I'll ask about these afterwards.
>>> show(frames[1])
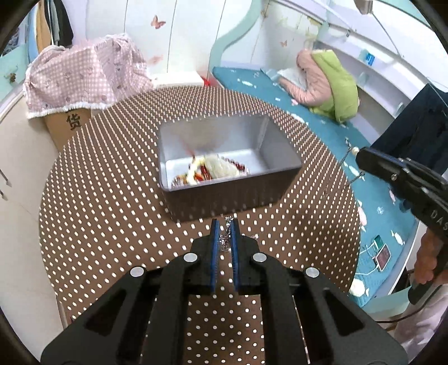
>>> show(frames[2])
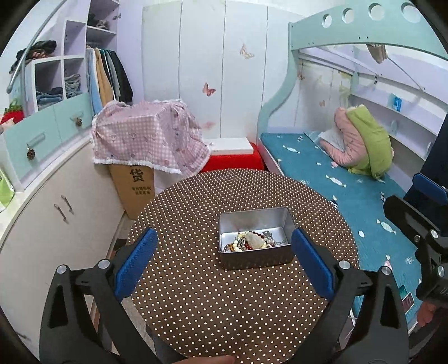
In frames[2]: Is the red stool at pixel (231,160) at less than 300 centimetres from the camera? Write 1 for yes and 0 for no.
1

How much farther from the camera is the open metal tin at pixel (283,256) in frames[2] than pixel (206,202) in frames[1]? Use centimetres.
11.5

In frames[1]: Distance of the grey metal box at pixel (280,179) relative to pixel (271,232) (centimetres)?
7.1

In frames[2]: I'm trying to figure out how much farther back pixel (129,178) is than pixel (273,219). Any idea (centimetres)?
71.3

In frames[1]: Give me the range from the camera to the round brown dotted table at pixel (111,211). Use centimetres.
17.8

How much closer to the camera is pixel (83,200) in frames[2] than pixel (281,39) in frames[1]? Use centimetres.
48.8

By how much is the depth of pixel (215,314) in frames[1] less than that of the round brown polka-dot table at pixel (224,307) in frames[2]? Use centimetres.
10.5

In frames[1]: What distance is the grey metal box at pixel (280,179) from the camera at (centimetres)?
17.3

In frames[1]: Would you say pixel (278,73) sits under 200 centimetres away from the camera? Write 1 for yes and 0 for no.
1

